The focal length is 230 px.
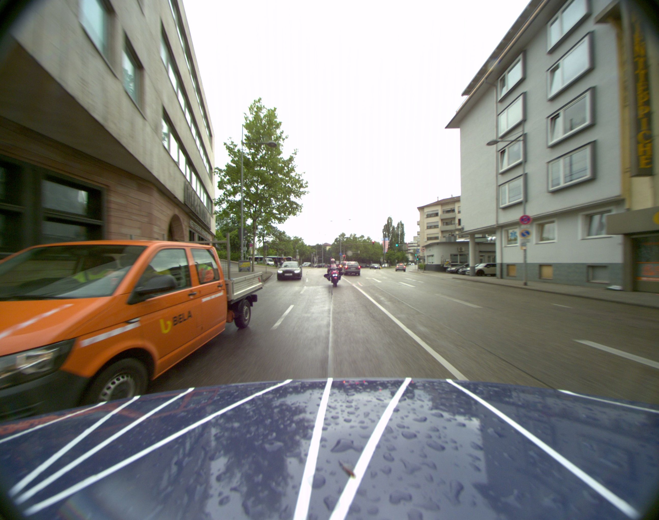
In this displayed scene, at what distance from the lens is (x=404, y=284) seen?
14.6m

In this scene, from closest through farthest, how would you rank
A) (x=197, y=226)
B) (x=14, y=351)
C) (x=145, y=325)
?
(x=14, y=351)
(x=145, y=325)
(x=197, y=226)

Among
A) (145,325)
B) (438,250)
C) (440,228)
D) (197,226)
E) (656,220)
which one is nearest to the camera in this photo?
(145,325)

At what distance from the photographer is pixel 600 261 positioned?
37.8ft

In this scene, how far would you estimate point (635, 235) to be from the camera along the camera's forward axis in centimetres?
995

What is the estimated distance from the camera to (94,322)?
2.09 m

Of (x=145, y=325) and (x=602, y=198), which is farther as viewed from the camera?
(x=602, y=198)

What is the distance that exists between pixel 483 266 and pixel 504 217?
7906 millimetres

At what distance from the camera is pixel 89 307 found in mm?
2203

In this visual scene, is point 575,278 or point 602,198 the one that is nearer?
point 602,198

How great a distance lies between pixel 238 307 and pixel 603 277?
55.4ft

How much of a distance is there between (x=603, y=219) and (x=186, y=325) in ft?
60.0

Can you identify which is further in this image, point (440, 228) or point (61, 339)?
point (440, 228)

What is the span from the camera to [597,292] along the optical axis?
10.6 metres

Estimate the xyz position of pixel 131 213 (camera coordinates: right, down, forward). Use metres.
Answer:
(-6.75, -1.66, 7.84)

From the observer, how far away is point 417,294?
34.6 feet

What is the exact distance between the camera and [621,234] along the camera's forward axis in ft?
32.5

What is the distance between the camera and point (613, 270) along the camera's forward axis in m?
10.9

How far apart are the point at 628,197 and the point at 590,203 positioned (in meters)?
1.22

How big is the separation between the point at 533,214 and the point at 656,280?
679cm

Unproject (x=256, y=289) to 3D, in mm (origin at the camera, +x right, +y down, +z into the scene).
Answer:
(-1994, 709, 6183)

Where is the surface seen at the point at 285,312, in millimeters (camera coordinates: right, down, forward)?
(-1501, 1646, 7616)

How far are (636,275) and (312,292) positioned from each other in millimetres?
14459
